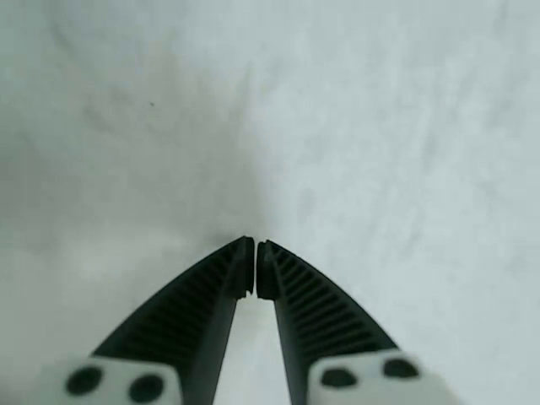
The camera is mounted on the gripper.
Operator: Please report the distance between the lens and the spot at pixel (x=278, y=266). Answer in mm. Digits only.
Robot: 114
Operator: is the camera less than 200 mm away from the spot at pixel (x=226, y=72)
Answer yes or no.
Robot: Yes.
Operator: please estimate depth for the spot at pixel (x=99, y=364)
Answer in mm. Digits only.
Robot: 75
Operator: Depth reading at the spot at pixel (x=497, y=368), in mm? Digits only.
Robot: 155
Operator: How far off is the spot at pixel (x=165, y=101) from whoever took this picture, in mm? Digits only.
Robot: 123
